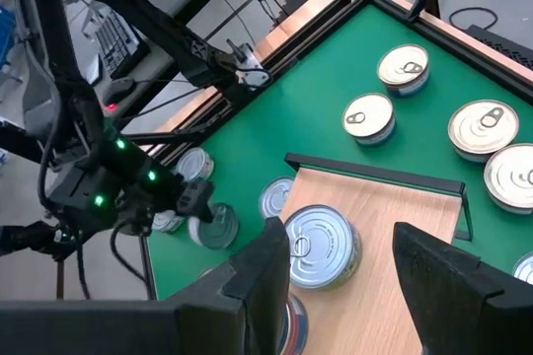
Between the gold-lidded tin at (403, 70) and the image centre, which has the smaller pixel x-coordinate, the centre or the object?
the centre
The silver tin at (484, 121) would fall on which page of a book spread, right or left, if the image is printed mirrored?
left
